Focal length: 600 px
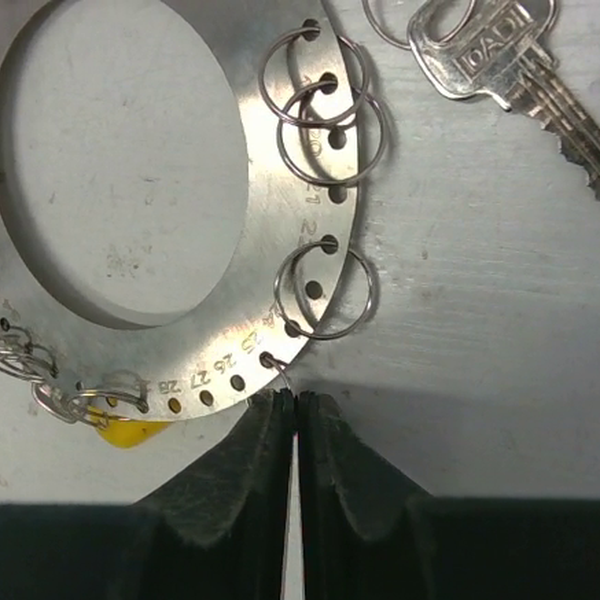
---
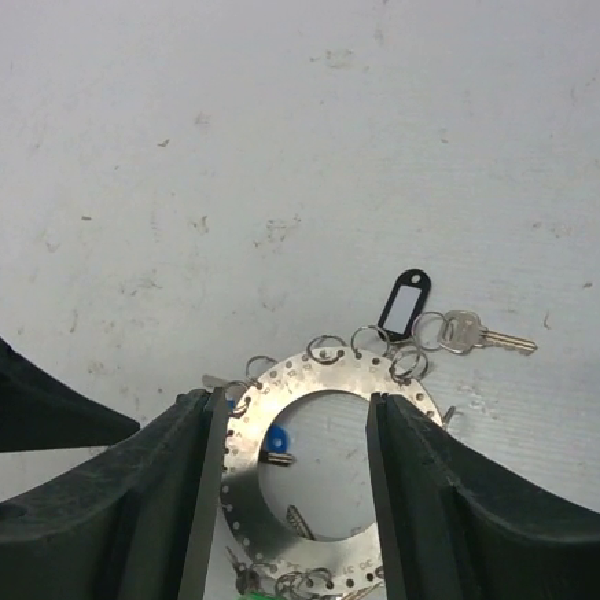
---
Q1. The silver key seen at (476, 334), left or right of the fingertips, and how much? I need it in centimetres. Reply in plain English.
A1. With respect to the gripper tips, the lateral displacement of the silver key seen at (476, 334) is 10.0 centimeters right.

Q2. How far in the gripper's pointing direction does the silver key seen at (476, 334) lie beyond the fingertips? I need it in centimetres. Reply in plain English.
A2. Along where the gripper points, the separation between its tips and the silver key seen at (476, 334) is 13.1 centimeters.

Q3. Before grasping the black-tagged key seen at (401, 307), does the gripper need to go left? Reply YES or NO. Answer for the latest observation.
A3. NO

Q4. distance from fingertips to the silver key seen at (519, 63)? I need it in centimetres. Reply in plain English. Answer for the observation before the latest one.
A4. From the fingertips, the distance to the silver key seen at (519, 63) comes to 8.9 centimeters.

